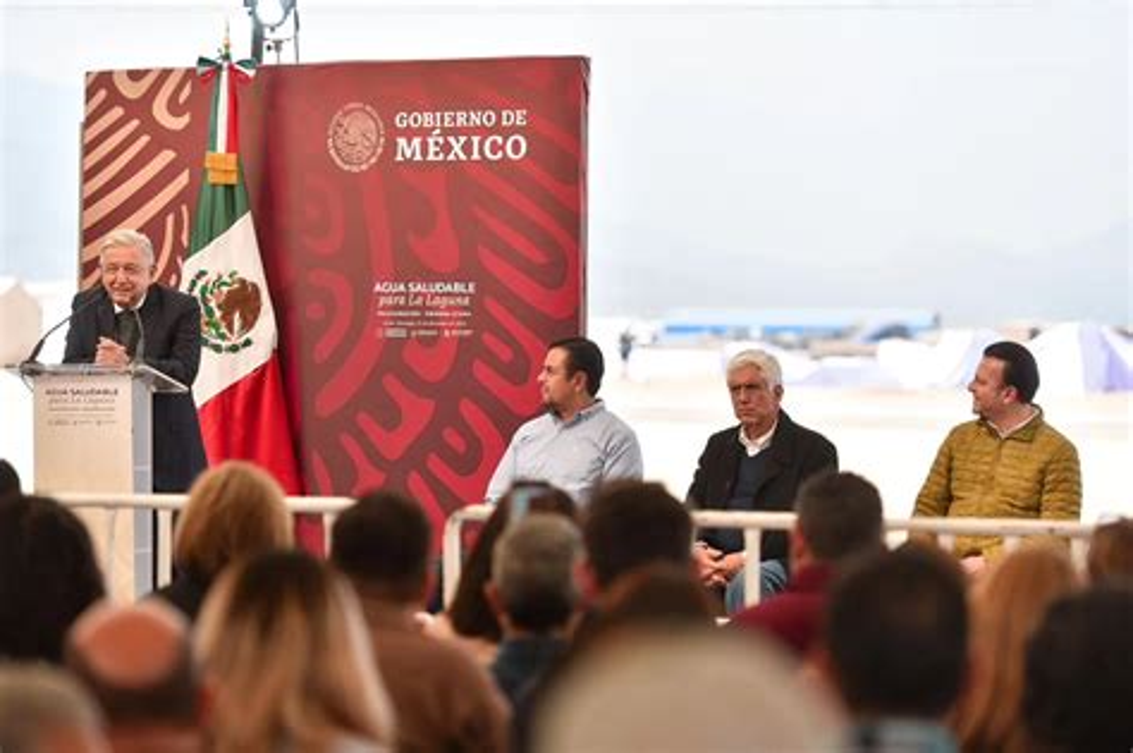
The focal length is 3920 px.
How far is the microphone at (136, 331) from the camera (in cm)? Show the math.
Edges: (139, 304), (133, 362)
Real span across the line of sight ~ 16.3 cm
Span in the image = sqrt((139 - 133)**2 + (362 - 304)**2) = 58 px
Depth = focal length * real span / span in the image = 3920 * 16.3 / 58 = 1101.7 cm
